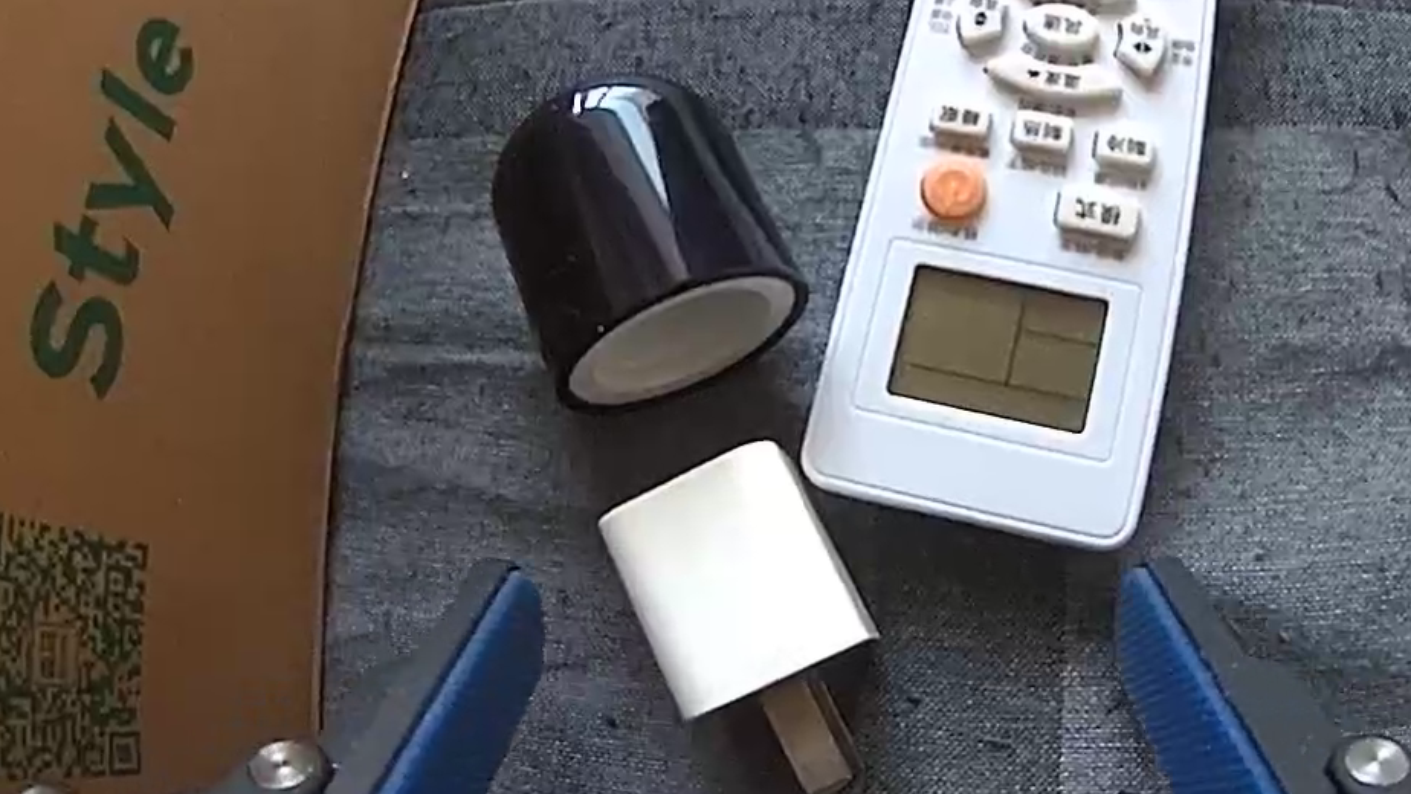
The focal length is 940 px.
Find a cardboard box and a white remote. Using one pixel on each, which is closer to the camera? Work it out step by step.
Cardboard box: at (32, 211), depth ~ 8.0 cm
White remote: at (991, 384), depth ~ 12.6 cm
Compare the depths: 8.0 < 12.6
Closer to the camera: cardboard box
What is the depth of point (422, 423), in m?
0.144
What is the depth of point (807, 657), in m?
0.108
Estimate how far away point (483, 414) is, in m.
0.143
